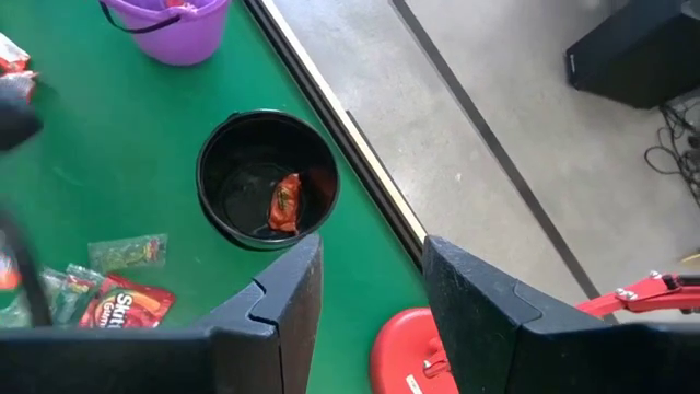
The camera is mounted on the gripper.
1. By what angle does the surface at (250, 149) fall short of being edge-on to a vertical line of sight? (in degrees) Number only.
10
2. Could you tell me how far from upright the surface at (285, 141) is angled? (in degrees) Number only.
6
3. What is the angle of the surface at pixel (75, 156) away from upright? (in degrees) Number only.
90
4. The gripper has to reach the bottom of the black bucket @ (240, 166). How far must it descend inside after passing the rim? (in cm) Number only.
11
